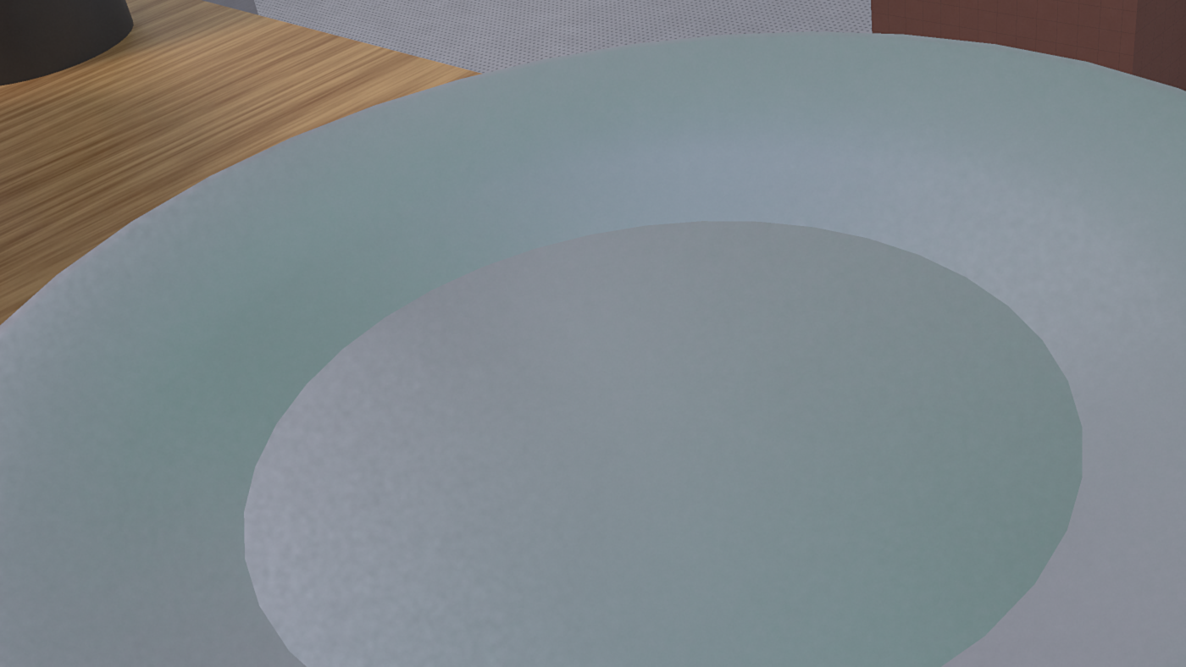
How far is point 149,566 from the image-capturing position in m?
0.181

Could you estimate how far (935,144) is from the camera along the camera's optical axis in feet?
0.783

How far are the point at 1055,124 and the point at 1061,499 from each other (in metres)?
0.084

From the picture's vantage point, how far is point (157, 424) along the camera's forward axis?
20.7 centimetres

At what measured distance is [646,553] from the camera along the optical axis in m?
0.174

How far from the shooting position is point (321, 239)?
0.806ft

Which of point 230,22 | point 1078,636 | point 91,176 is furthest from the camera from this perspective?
point 230,22

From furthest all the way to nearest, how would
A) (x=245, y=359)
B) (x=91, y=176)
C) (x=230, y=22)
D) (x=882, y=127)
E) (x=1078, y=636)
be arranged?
(x=230, y=22) > (x=91, y=176) > (x=882, y=127) > (x=245, y=359) > (x=1078, y=636)

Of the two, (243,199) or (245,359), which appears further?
(243,199)

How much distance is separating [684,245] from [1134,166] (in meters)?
0.077

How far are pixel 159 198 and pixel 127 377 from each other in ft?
0.326

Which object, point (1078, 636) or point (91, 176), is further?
point (91, 176)

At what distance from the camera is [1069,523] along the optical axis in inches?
6.58

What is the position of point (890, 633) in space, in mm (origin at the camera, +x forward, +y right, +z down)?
(157, 35, 36)

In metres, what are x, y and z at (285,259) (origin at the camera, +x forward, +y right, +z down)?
(0.241, -0.056, -0.014)

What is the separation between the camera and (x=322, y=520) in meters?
0.191

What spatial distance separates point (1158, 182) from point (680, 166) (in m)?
0.086

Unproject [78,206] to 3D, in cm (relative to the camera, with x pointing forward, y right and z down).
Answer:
(30.5, -11.9, -2.9)

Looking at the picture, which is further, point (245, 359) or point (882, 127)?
point (882, 127)

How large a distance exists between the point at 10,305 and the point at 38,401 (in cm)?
7.5

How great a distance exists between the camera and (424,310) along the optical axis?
0.770ft

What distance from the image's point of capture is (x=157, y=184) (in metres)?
0.309
